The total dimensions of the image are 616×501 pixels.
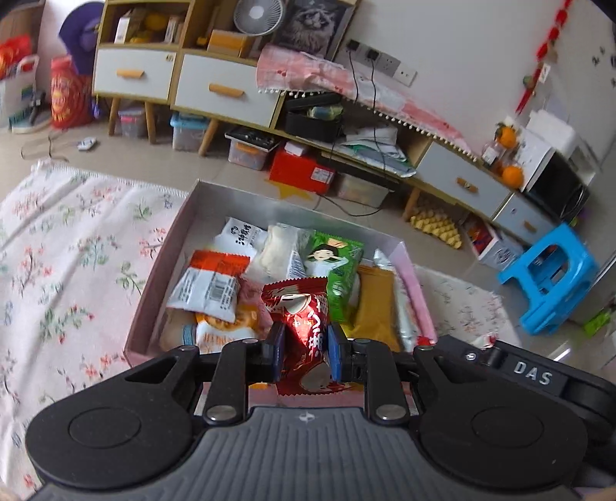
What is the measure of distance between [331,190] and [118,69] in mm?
980

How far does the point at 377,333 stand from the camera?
0.224 meters

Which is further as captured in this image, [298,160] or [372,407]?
[298,160]

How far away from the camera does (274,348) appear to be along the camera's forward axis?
106 millimetres

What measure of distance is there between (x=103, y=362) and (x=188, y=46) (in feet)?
3.264

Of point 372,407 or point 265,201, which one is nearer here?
point 372,407

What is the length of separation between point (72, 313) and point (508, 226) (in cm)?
149.3

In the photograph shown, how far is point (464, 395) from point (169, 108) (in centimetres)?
118.6

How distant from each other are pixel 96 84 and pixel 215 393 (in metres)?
1.238

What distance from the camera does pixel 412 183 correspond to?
1.017 meters

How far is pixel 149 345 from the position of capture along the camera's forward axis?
6.70 inches

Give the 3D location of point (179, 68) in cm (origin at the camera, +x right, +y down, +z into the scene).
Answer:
(-42.2, -64.8, 72.6)

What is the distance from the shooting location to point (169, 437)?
0.047 meters

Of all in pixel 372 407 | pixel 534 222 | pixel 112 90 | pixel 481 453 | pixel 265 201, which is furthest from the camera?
pixel 534 222

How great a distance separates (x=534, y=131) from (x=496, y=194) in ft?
1.349

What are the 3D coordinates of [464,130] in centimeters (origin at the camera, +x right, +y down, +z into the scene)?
(73.5, -60.7, 107.5)

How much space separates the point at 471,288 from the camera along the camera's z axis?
0.415 meters

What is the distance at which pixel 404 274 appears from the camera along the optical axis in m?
0.315

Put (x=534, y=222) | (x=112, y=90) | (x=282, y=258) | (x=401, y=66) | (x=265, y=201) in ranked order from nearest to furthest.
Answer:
(x=282, y=258)
(x=265, y=201)
(x=112, y=90)
(x=401, y=66)
(x=534, y=222)

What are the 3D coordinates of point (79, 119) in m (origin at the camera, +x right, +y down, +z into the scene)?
(-1.009, -0.639, 0.859)

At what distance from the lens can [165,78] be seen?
75.0cm

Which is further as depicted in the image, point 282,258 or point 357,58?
point 357,58

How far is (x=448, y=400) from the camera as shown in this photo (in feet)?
0.198
